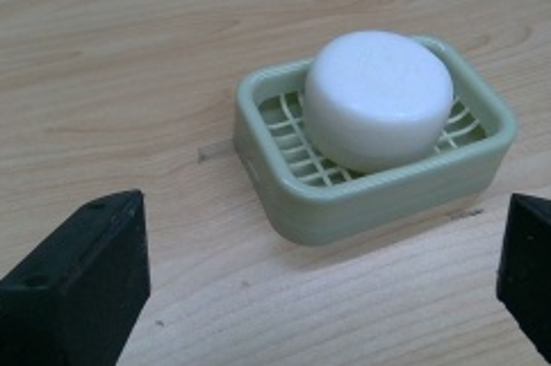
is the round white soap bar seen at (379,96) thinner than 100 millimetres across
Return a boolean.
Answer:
True
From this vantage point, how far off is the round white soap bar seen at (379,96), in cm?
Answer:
20.7 centimetres
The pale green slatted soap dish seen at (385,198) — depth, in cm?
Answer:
21.4 centimetres
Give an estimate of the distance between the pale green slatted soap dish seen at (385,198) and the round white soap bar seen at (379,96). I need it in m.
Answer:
0.044 metres
